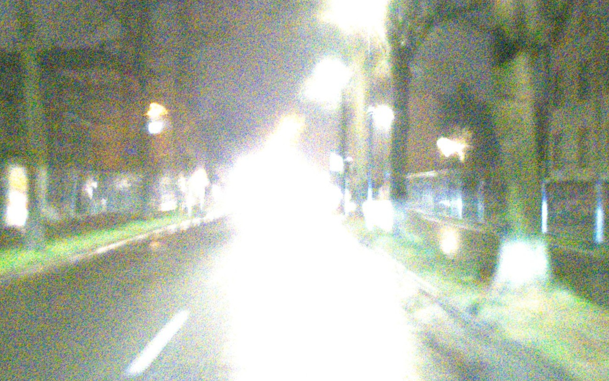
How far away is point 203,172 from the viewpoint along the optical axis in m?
44.4

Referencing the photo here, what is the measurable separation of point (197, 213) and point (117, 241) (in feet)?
75.4

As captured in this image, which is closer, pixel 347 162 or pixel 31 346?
pixel 31 346

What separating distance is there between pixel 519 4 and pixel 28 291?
27.9 feet

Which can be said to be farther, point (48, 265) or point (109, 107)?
point (109, 107)

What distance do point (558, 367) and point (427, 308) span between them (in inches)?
136

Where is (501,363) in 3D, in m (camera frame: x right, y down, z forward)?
(1.82, 1.52, 6.98)

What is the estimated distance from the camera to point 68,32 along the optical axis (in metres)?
28.8

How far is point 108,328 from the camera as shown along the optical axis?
27.5 ft

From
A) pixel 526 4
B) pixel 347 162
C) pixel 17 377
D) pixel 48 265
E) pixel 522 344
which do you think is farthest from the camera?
pixel 347 162

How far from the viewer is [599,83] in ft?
123

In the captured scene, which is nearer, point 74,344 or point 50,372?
point 50,372

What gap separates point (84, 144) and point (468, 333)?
62756 millimetres

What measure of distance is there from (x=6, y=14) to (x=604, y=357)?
13.7 meters

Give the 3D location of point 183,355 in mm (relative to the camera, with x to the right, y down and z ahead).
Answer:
(-1112, 1450, 7036)

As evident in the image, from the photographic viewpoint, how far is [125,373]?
21.1 feet

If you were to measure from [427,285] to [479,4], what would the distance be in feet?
15.0

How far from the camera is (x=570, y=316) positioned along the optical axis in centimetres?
811

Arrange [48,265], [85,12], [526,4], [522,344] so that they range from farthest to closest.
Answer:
[85,12]
[48,265]
[526,4]
[522,344]

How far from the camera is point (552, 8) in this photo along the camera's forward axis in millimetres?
9659

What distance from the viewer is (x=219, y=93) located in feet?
112

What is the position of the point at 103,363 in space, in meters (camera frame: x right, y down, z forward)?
(-1.75, 1.44, 6.67)

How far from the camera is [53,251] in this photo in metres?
16.2
